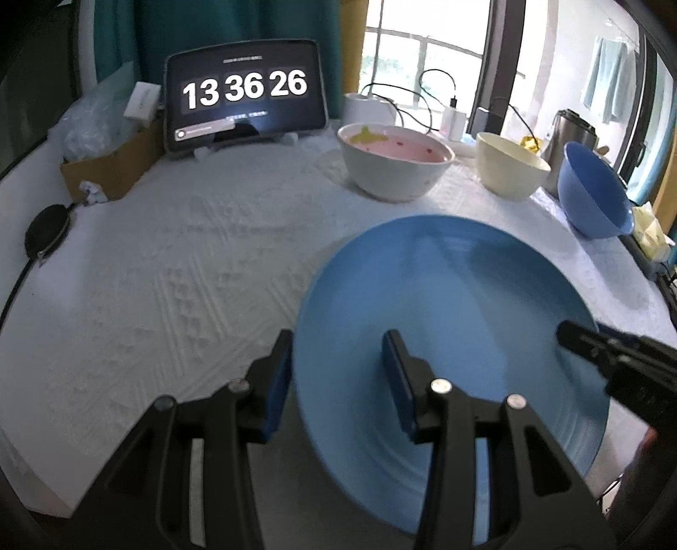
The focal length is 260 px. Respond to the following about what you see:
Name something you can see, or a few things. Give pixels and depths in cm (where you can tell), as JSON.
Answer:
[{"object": "cardboard box", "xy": [110, 165]}, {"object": "black pouch", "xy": [44, 235]}, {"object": "clock", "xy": [245, 114], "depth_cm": 30.8}, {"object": "metal kettle", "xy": [571, 136]}, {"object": "large blue plate", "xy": [448, 321], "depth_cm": 14.8}, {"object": "tilted blue bowl", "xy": [592, 194]}]

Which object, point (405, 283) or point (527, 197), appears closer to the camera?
point (405, 283)

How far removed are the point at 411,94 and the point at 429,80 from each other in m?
0.20

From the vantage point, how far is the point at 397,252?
0.543ft

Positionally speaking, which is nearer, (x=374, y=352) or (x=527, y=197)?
(x=374, y=352)

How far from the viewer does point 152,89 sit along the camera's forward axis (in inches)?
7.76

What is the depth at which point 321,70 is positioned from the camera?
0.33m

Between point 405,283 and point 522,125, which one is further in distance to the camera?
point 522,125

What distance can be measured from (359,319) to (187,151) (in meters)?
0.34

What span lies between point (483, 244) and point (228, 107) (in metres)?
0.36

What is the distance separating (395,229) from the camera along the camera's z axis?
0.16 metres

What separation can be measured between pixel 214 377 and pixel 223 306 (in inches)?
1.89

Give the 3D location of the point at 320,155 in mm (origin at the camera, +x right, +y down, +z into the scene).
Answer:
(-21, -155, 316)

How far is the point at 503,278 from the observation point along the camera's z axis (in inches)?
6.46

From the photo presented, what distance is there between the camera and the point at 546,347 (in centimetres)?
12.9

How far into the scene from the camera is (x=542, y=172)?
23.5cm

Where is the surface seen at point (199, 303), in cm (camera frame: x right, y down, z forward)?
(-9.1, 2.0, 15.4)

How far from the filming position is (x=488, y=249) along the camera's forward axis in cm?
17.1
